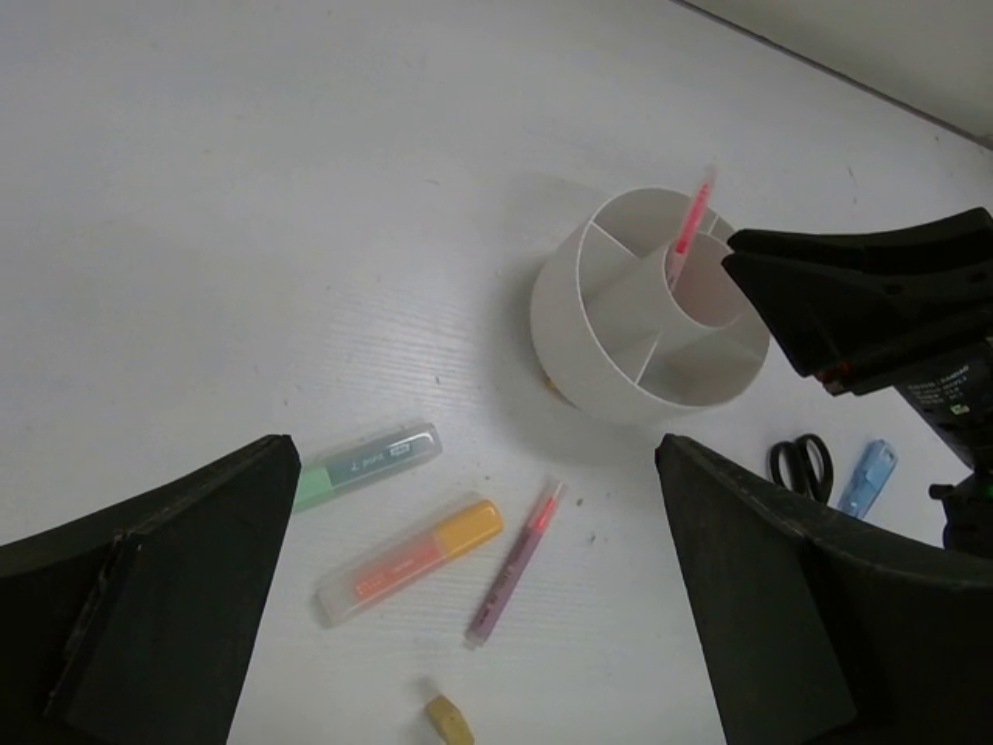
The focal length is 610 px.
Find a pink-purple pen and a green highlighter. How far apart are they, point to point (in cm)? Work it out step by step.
Pink-purple pen: at (498, 596), depth ≈ 38.4 cm
Green highlighter: at (335, 474), depth ≈ 35.6 cm
Difference across the image ≈ 12.6 cm
Depth difference = 38.4 - 35.6 = 2.8 cm
Distance = √(difference across the image² + depth difference²) = √(12.6² + 2.8²) = 12.9 cm
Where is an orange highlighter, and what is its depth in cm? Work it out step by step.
Location: (349, 590)
Opposite edges: (323, 606), (497, 509)
Size in the image = √((497 - 323)² + (606 - 509)²) = 199 px
Actual size ≈ 11.7 cm
Distance = focal length · actual size / size in the image = 610 · 11.7 / 199 = 35.9 cm
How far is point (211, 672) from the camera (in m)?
0.107
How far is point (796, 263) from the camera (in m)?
0.309
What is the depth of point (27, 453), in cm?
31.4
